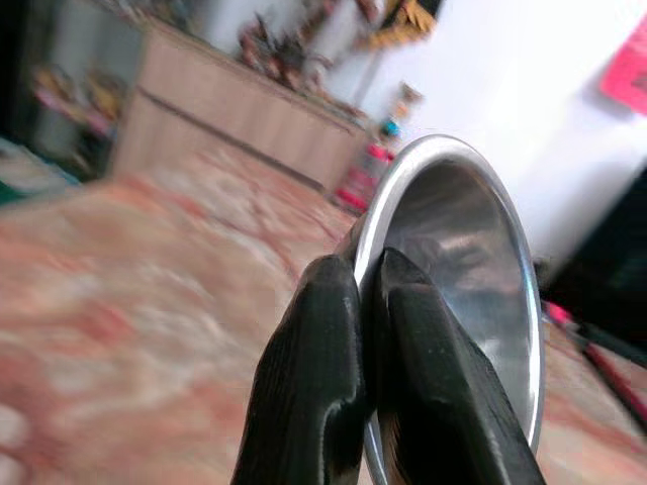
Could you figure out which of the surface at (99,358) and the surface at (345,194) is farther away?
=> For the surface at (99,358) versus the surface at (345,194), the deeper object is the surface at (345,194).
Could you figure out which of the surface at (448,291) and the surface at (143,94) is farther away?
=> For the surface at (448,291) versus the surface at (143,94), the deeper object is the surface at (143,94).
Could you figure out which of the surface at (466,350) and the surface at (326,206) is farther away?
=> For the surface at (466,350) versus the surface at (326,206), the deeper object is the surface at (326,206).
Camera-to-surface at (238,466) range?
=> The z-distance from the camera to the surface at (238,466) is 5.9 cm.
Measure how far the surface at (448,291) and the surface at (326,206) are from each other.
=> Measured in 3D, the distance from the surface at (448,291) to the surface at (326,206) is 73.9 cm.
